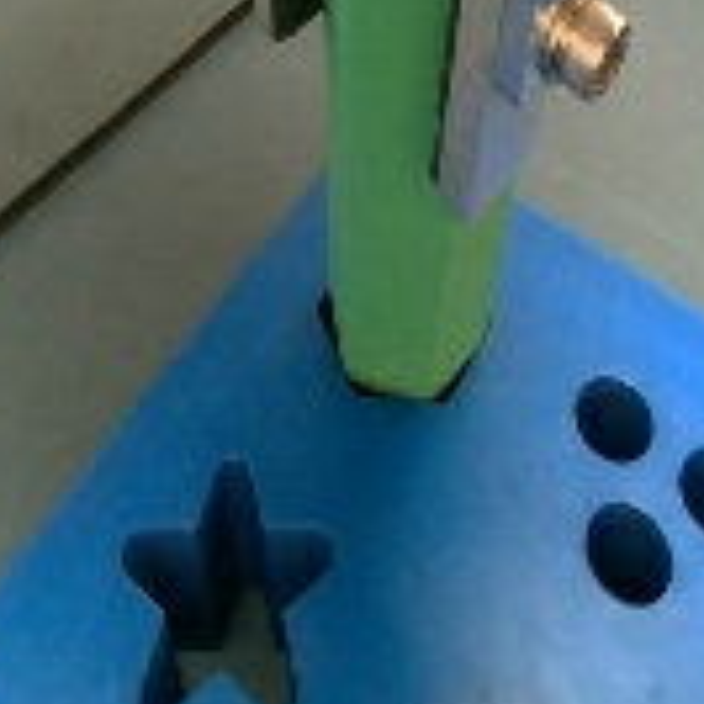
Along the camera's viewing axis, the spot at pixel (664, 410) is 20.3 cm out.
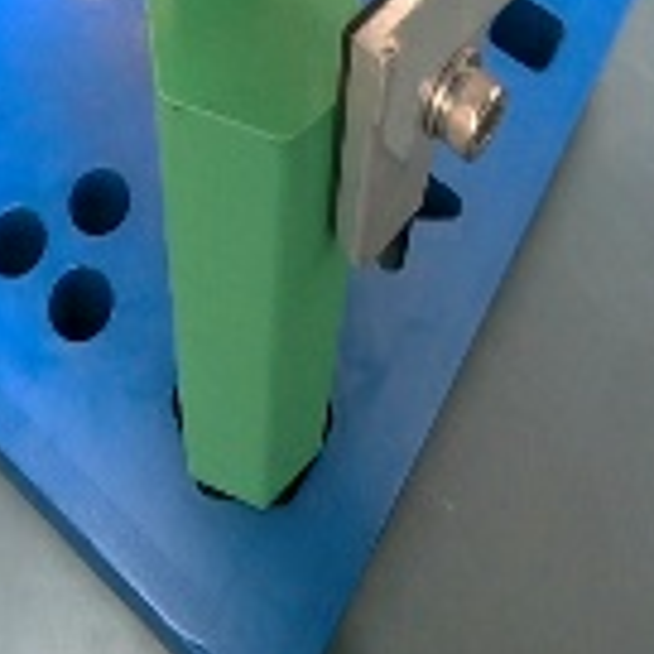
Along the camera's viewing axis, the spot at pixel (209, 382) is 15.8 cm out.
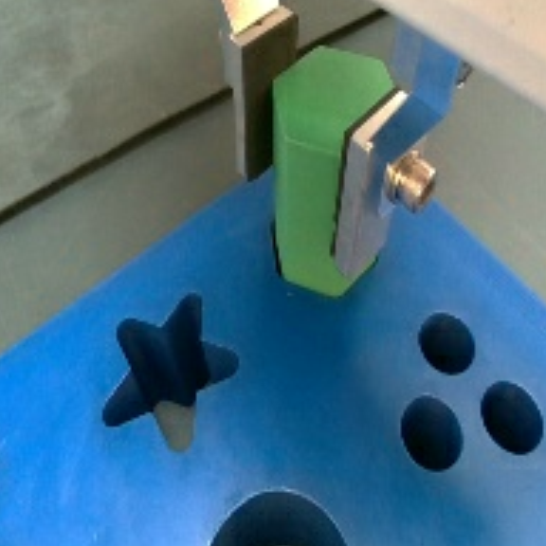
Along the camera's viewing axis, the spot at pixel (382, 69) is 14.1 cm out.
